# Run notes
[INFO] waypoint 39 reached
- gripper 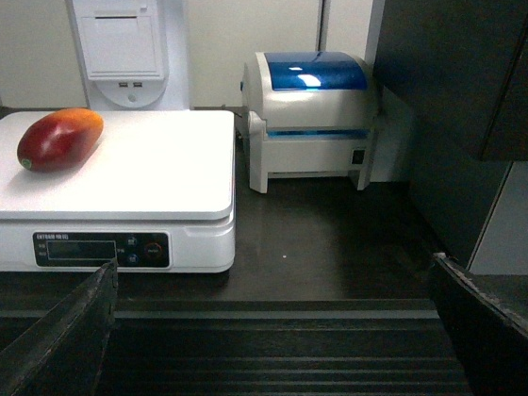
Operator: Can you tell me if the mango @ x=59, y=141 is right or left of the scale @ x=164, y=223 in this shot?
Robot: Left.
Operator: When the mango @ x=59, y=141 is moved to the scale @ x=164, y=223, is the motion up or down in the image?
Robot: Down.
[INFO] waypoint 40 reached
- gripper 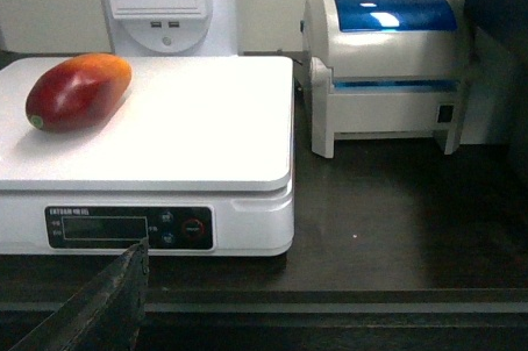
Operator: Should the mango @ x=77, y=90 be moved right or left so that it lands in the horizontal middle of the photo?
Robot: Right.
